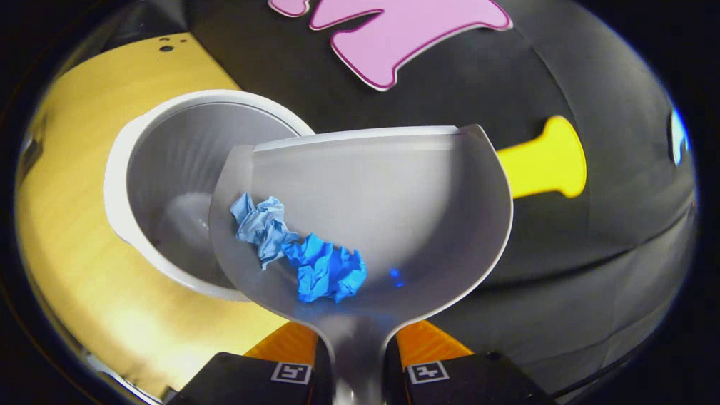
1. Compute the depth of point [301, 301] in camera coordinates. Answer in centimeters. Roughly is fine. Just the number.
12
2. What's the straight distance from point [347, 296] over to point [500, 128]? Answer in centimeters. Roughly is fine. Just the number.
28
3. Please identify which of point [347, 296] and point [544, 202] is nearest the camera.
point [347, 296]
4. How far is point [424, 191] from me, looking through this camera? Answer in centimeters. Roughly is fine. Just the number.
16
